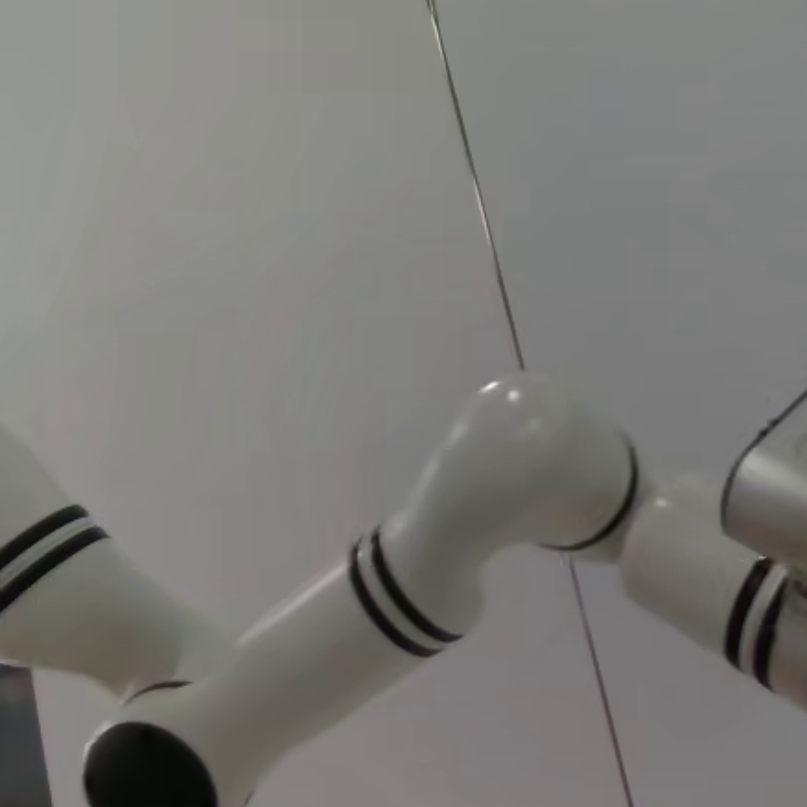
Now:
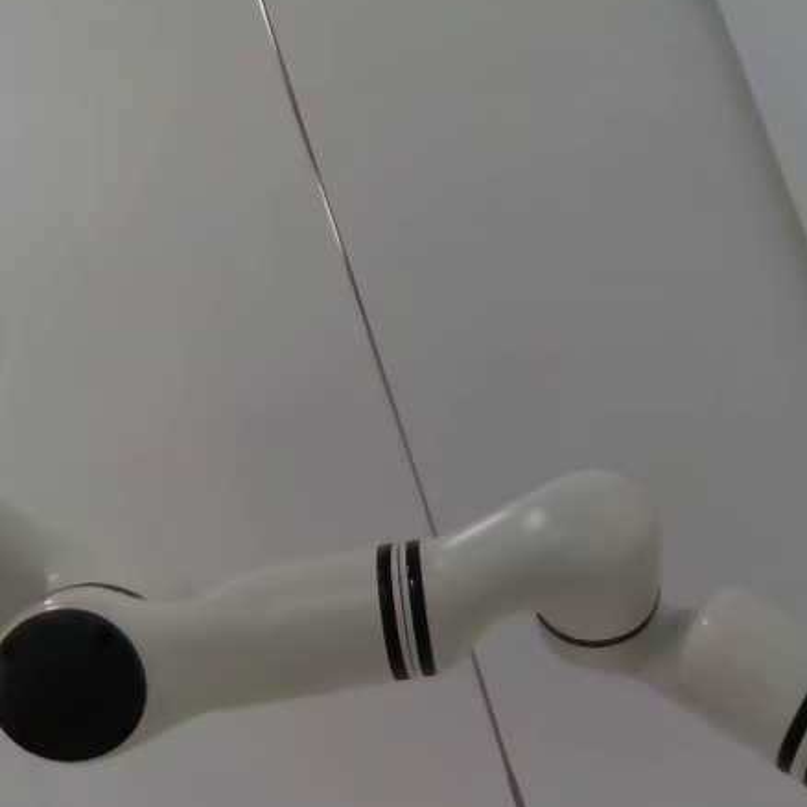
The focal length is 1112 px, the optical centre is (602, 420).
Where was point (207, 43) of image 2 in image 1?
[386, 68]
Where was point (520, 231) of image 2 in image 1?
[673, 262]
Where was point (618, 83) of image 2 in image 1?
[782, 118]
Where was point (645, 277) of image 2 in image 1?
[797, 314]
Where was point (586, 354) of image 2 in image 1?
[732, 389]
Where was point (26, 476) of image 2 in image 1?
[195, 474]
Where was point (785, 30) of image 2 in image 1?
out of view
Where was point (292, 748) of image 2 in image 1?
[421, 757]
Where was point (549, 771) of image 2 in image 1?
[669, 805]
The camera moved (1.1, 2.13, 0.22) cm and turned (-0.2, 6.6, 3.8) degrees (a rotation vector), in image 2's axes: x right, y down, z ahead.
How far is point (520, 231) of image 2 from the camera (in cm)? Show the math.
Same point in image 1: (673, 262)
Lens distortion: small
Corrected for the turn = (673, 262) rotated by (0.2, -6.6, -3.8) degrees = (534, 258)
Disparity in y = 258 − 231 = 27 px
Pixels from centre = 258 − 420 = -162 px
Depth = (focal length × move down − pixels from centre × move ahead) ÷ disparity = (1112 × 2.13 − (-162) × 0.22) ÷ 27 = (2368.56 − (-35.64)) ÷ 27 = 2404.2 ÷ 27 = 89.0 cm
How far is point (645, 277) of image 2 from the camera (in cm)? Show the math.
Same point in image 1: (797, 314)
Lens distortion: small
Corrected for the turn = (797, 314) rotated by (0.2, -6.6, -3.8) degrees = (660, 303)
Disparity in y = 303 − 277 = 26 px
Pixels from centre = 303 − 420 = -117 px
Depth = (focal length × move down − pixels from centre × move ahead) ÷ disparity = (1112 × 2.13 − (-117) × 0.22) ÷ 26 = (2368.56 − (-25.74)) ÷ 26 = 2394.3 ÷ 26 = 92.1 cm
